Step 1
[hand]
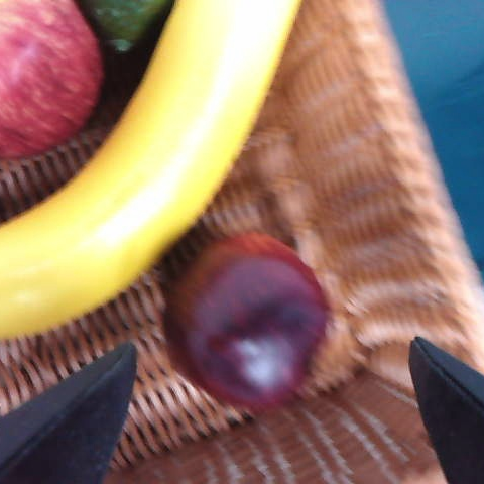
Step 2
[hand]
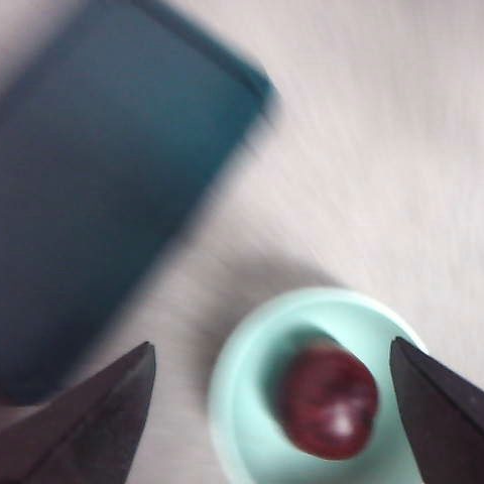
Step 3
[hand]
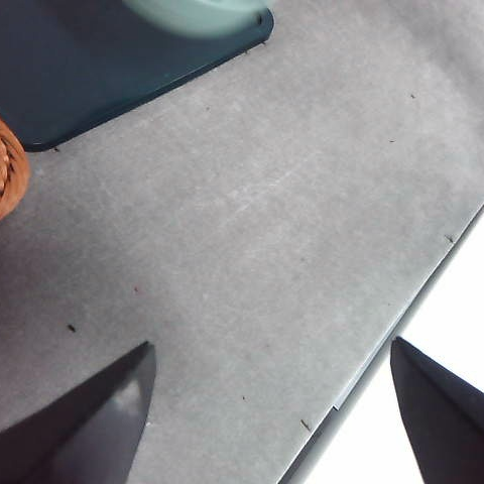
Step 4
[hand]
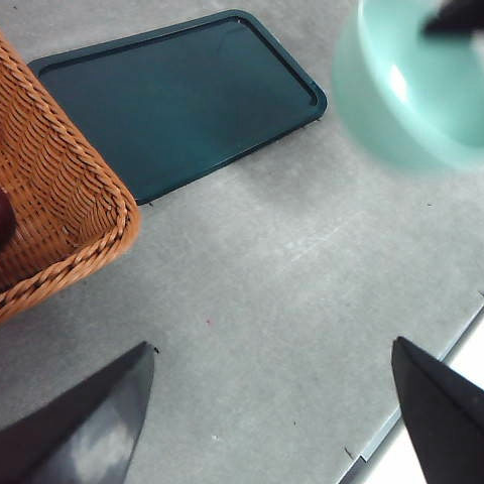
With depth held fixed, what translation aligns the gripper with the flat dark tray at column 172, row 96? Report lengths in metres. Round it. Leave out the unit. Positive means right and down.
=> (-0.10, -0.05)
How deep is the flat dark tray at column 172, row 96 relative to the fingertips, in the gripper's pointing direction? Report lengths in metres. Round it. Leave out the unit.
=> 0.35
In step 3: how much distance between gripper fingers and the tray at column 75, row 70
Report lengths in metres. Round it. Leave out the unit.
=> 0.30
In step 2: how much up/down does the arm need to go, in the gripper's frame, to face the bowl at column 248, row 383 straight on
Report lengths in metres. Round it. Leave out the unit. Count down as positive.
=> +0.11
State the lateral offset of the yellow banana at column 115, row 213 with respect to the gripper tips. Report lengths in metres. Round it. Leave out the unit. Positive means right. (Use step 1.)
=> -0.06
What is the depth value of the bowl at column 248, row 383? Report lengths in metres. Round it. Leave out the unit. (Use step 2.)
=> 0.29
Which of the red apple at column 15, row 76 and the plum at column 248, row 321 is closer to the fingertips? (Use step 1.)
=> plum
